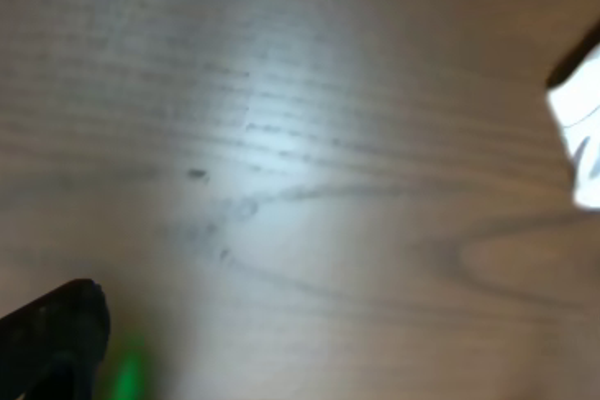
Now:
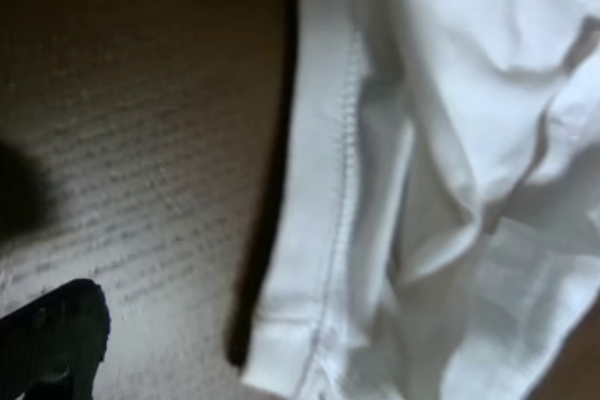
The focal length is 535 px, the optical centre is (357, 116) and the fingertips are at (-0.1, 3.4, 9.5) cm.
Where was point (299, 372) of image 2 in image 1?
[584, 114]
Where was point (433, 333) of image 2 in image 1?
out of view
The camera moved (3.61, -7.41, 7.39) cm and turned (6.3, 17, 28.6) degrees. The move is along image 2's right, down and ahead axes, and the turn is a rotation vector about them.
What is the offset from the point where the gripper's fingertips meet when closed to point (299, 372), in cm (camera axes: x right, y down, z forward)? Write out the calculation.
Same point in image 1: (584, 114)
Lens distortion: small
Corrected for the turn = (584, 114) rotated by (-6.3, -17, -28.6) degrees = (406, 106)
Shift in y = 106 − 372 = -266 px
Pixels from centre = 106 − 116 = -10 px
Depth = (focal length × move down − pixels from centre × move ahead) / shift = (535 × (-7.41) − (-10) × 7.39) / (-266) = (-3964.35 − (-73.9)) / (-266) = -3890.45 / (-266) = 14.6 cm
Right of the camera = (x − centre x) × depth / focal length = (299 − 357) × 14.6 / 535 = -1.6 cm
Down from the camera = (y − centre y) × depth / focal length = (372 − 116) × 14.6 / 535 = 7.0 cm
From the fingertips = (right, down, depth) − fingertips = (-1.6, 7.0, 14.6) − (-0.1, 3.4, 9.5) = (-1.5, 3.6, 5.1) cm
If I closed now, would that point be between the fingertips? no
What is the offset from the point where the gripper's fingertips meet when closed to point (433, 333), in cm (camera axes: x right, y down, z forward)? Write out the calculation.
Same point in image 1: out of view, so can't triangulate
Depth ≈ 14.4 cm
Right of the camera = (x − centre x) × depth / focal length = (433 − 357) × 14.4 / 535 = 2.0 cm
Down from the camera = (y − centre y) × depth / focal length = (333 − 116) × 14.4 / 535 = 5.8 cm
From the fingertips = (right, down, depth) − fingertips = (2.0, 5.8, 14.4) − (-0.1, 3.4, 9.5) = (2.1, 2.4, 4.9) cm
If I closed now, would that point be between the fingertips? no
